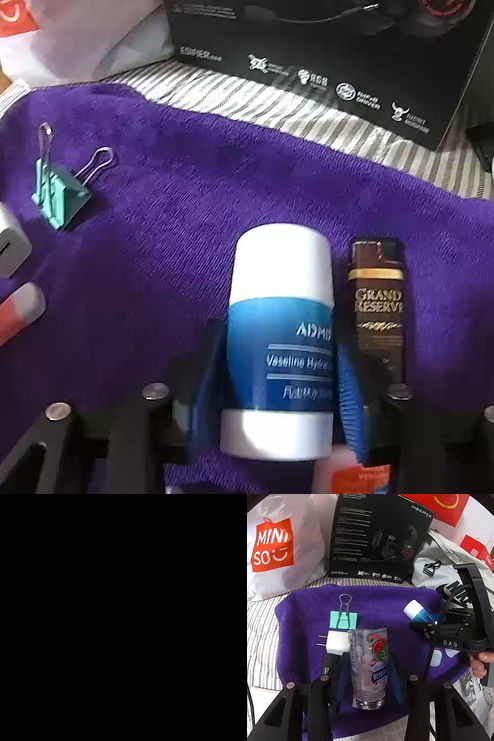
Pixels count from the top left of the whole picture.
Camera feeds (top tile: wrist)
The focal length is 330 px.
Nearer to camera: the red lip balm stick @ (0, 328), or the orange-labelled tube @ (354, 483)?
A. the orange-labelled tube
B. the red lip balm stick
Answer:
A
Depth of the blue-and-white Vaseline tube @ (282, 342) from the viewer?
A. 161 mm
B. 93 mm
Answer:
B
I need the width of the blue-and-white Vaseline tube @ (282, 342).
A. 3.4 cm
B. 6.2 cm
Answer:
A
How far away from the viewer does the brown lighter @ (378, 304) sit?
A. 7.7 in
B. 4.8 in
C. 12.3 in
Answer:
B
